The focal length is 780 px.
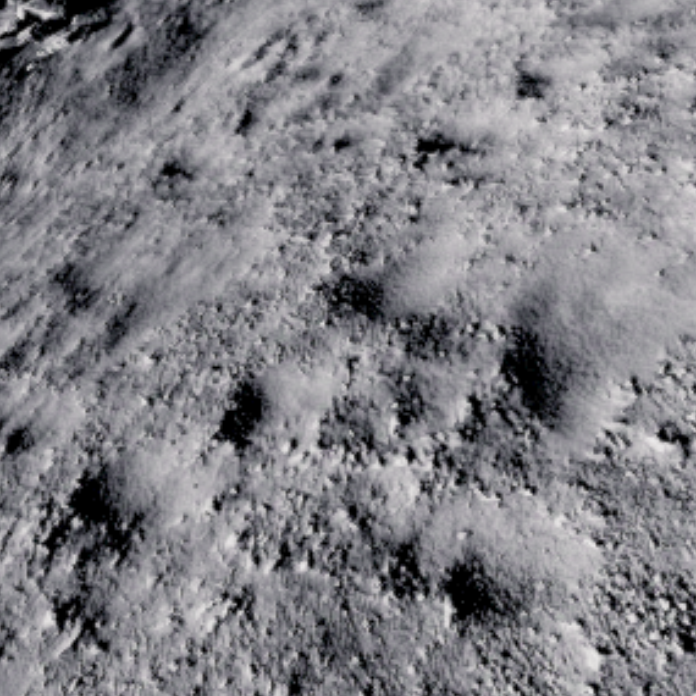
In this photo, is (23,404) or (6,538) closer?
(6,538)

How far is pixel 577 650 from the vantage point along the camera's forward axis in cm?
276

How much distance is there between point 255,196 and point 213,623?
5217mm

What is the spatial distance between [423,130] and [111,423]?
3.89 m

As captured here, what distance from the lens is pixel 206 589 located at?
13.0 ft

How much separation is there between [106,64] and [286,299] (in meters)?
10.6

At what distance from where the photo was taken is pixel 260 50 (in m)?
12.5

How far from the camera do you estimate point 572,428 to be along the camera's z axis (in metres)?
3.64

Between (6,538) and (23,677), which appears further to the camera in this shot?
(6,538)

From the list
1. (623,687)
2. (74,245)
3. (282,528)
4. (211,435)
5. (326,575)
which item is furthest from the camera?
(74,245)

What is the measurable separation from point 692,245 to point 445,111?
382cm

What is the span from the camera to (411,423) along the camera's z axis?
425 cm

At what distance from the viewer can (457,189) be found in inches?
246

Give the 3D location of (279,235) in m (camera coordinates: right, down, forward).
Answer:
(-0.54, -0.96, 7.11)

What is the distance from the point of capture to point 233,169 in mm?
9091

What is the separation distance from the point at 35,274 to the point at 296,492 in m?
5.88

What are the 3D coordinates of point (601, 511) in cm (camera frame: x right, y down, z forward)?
(109, 70, 318)

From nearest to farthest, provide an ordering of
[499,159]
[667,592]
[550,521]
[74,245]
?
[667,592], [550,521], [499,159], [74,245]

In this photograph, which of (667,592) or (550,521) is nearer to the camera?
(667,592)

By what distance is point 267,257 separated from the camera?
6856mm

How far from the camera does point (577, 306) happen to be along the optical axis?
4357mm

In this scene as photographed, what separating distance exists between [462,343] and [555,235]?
3.55ft

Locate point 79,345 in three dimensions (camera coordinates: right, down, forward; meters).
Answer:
(-2.18, 0.01, 7.06)
